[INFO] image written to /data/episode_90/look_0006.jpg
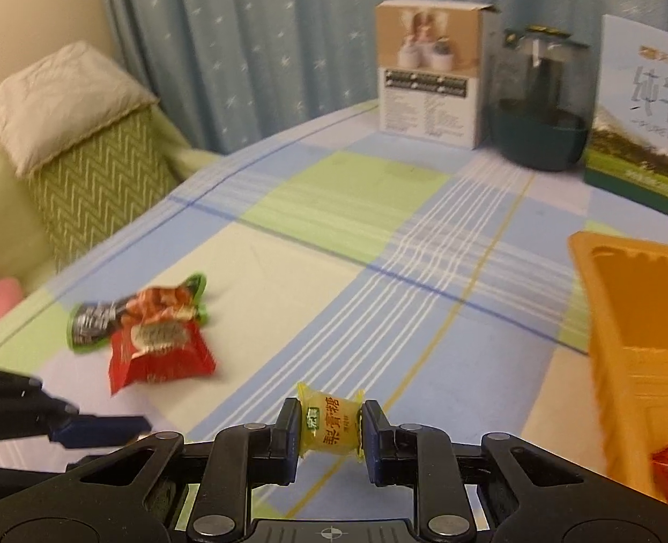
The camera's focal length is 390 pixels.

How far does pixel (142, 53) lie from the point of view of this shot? about 42.7 inches
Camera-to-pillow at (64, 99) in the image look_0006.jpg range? about 31.3 inches
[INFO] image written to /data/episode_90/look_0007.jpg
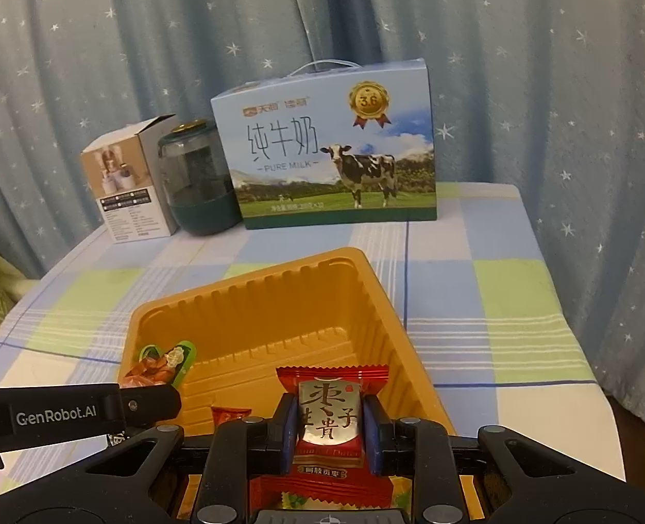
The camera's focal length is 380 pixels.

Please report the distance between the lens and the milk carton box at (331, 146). about 18.6 inches
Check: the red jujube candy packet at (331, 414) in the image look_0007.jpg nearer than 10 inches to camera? yep
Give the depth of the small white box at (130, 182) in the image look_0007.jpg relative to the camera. about 22.0 inches
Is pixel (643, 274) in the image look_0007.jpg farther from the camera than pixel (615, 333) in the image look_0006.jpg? yep
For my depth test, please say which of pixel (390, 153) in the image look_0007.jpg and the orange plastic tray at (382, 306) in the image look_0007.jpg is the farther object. pixel (390, 153) in the image look_0007.jpg
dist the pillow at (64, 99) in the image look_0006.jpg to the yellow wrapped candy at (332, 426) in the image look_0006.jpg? about 42.8 inches
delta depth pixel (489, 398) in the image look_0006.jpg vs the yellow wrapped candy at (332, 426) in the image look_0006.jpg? about 2.9 inches
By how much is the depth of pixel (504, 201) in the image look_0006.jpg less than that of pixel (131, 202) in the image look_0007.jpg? 8.6 inches
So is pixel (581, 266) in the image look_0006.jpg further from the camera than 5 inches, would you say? yep
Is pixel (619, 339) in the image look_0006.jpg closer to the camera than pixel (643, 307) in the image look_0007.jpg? yep
